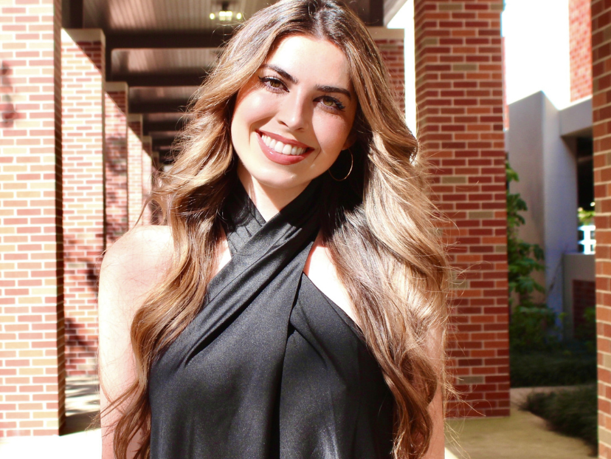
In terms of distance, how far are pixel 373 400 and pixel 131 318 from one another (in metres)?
0.57

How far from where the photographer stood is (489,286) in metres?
7.02

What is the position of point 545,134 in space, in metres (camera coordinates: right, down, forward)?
(3.82, -1.52, 11.97)

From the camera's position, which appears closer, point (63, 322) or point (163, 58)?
point (63, 322)

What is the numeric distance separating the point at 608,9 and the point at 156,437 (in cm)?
301

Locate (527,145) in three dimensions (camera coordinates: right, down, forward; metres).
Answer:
(3.70, -1.41, 12.56)

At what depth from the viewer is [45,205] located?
6324 mm

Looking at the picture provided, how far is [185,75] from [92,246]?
23.5ft

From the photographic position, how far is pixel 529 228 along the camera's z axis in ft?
40.1

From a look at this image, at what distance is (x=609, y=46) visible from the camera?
3.53 metres

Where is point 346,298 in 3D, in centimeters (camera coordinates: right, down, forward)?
(9, 16, 172)

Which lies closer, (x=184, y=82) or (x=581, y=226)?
(x=581, y=226)

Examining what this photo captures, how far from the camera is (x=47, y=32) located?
6414 millimetres

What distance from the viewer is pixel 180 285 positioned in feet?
5.40

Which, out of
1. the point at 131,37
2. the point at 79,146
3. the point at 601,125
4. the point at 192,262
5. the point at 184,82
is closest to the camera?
the point at 192,262

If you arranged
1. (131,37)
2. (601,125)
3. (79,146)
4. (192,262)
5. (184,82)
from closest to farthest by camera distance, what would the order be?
(192,262) < (601,125) < (79,146) < (131,37) < (184,82)

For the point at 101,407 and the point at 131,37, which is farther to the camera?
the point at 131,37

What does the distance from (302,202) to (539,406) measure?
616cm

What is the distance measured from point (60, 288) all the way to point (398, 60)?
644 centimetres

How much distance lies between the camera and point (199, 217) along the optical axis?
1774mm

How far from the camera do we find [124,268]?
1.69 metres

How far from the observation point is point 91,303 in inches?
356

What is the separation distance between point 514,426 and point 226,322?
5.72 m
